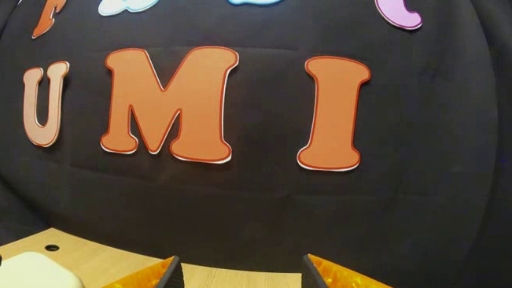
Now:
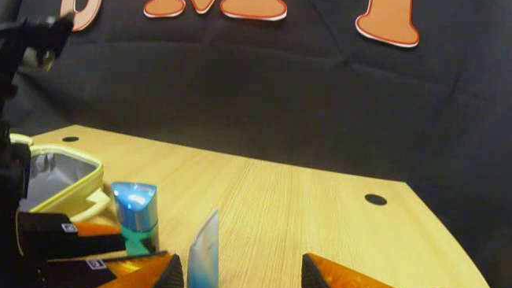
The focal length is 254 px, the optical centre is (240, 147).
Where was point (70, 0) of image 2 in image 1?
[31, 107]
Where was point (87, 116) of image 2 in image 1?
[62, 223]
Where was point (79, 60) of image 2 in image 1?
[48, 177]
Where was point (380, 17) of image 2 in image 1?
[321, 146]
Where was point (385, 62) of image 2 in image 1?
[326, 187]
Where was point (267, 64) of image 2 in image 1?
[217, 200]
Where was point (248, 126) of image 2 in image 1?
[207, 247]
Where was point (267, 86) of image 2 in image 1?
[219, 217]
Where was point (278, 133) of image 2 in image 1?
[233, 252]
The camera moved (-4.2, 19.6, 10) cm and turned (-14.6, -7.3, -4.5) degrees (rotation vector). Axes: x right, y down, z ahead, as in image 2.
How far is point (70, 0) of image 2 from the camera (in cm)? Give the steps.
Match in image 1: (31, 107)
Lens distortion: too large to triangulate
Depth ≈ 57.1 cm
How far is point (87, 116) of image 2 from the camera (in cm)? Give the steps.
Match in image 1: (62, 223)
Lens distortion: too large to triangulate
Depth ≈ 74.0 cm
